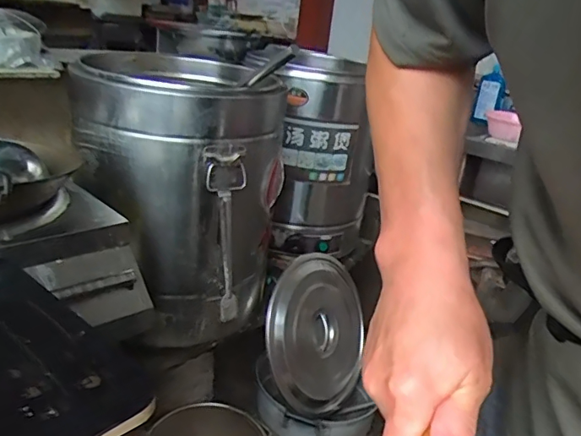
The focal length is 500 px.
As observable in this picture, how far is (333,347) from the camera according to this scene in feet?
4.48

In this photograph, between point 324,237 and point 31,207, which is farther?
point 324,237

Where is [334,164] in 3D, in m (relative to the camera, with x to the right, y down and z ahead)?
(0.123, -0.149, 1.390)

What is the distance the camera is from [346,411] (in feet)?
4.41

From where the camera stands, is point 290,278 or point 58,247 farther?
point 290,278

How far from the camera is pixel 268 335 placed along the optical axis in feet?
4.04

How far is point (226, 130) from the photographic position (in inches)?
38.19

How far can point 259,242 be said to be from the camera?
113.1 cm

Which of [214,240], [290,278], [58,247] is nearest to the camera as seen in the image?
[58,247]

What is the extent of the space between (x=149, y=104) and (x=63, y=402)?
2.210 ft

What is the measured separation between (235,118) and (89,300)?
457mm

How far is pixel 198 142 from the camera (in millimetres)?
916

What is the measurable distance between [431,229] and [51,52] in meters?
1.20

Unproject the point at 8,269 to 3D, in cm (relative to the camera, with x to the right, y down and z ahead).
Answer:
(-30.8, 5.6, 54.7)

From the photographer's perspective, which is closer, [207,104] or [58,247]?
[58,247]

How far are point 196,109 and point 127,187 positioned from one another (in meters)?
0.20

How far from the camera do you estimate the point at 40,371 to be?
1.323 feet

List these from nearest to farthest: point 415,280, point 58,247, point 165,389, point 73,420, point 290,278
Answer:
point 415,280 → point 73,420 → point 58,247 → point 165,389 → point 290,278

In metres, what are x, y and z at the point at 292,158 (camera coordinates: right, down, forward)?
(0.006, -0.164, 1.379)

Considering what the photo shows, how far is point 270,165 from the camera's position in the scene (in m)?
1.08

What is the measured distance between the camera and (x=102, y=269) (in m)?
0.73

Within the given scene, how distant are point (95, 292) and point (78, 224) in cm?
10.5

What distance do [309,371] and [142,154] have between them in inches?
28.68
